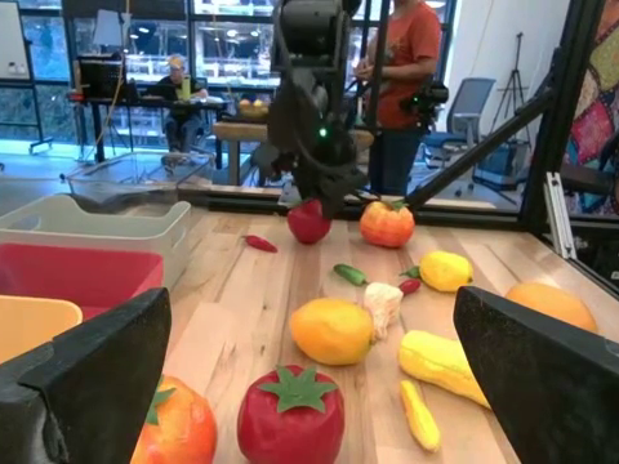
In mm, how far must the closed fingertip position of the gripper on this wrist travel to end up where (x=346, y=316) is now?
258

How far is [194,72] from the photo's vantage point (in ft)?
12.55

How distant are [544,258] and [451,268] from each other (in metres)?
0.23

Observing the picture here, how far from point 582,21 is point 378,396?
0.63 m

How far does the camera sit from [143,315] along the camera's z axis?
0.09m

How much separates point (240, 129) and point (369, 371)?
1.74m

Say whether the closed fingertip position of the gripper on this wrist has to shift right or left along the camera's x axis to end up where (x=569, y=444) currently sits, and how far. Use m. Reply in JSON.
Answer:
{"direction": "right", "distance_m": 0.044}

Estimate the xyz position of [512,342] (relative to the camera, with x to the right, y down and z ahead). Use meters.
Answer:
(0.041, 0.022, 0.088)

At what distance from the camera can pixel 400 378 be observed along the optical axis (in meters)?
0.36

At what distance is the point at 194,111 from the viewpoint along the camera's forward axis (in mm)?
3797

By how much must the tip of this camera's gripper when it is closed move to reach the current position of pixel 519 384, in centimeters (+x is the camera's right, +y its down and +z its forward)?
(4.1, 1.0, -2.4)

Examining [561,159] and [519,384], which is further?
[561,159]

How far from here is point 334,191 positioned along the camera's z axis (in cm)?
51.2

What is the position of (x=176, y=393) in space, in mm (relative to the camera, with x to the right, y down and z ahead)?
(-78, 94, 237)

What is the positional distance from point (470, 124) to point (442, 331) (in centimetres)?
381.8

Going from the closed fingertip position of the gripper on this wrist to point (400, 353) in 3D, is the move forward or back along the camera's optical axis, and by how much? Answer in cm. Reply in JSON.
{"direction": "forward", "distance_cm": 25.6}

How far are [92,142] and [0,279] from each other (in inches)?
174.59

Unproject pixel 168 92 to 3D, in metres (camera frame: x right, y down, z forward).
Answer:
(-1.312, -1.297, 3.780)

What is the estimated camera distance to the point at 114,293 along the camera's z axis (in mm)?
418

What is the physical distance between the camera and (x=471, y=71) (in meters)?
4.09

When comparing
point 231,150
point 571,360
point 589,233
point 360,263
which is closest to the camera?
point 571,360

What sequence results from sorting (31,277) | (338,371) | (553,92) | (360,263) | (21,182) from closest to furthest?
(338,371), (31,277), (360,263), (553,92), (21,182)

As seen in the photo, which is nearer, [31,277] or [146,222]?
[31,277]

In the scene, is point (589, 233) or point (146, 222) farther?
point (589, 233)

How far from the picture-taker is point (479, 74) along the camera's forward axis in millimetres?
4087

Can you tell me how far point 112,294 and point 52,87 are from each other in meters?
4.65

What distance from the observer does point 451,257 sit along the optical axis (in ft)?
1.71
